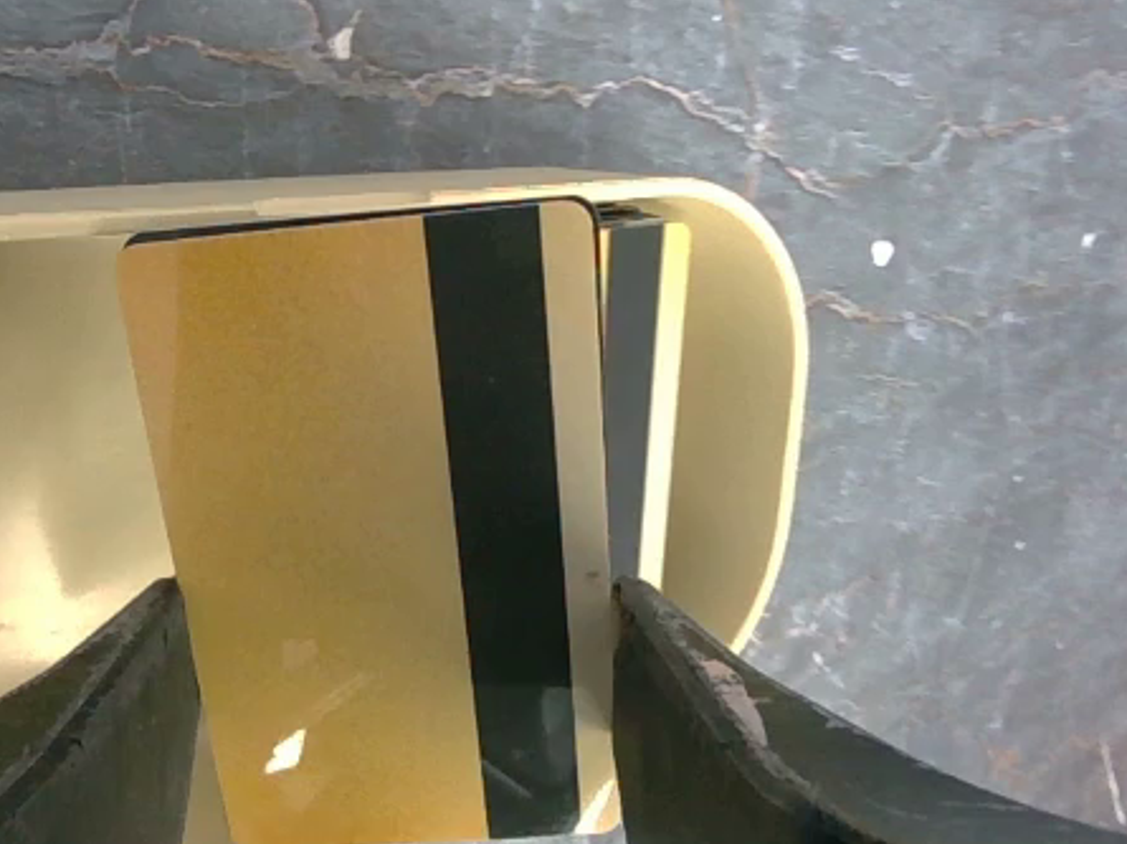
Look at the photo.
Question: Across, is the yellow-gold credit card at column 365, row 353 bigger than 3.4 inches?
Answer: No.

